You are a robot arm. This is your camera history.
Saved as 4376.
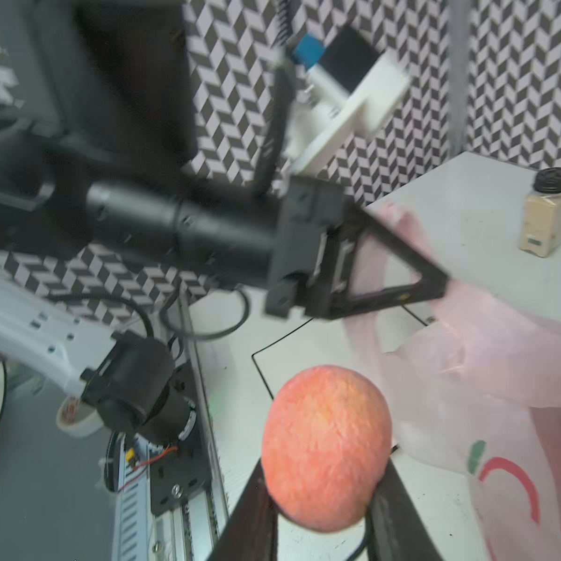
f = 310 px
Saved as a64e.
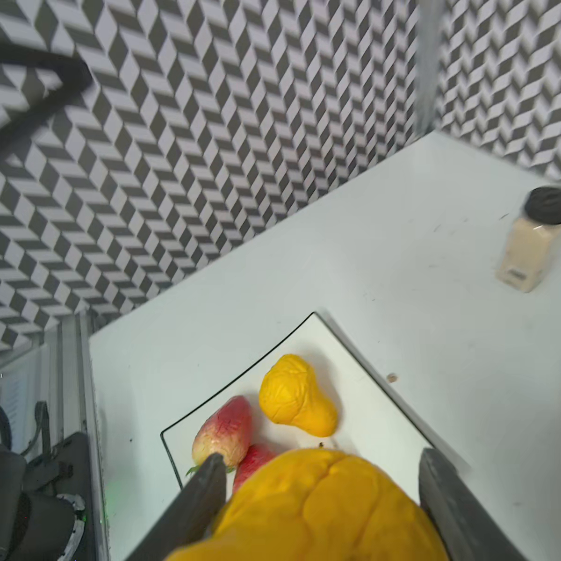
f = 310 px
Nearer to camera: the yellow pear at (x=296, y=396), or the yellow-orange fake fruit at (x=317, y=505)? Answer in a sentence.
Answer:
In the depth comparison of the yellow pear at (x=296, y=396) and the yellow-orange fake fruit at (x=317, y=505), the closer one is the yellow-orange fake fruit.
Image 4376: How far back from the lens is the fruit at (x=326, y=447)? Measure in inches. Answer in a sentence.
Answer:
The camera sees the fruit at (x=326, y=447) at a depth of 2.8 in.
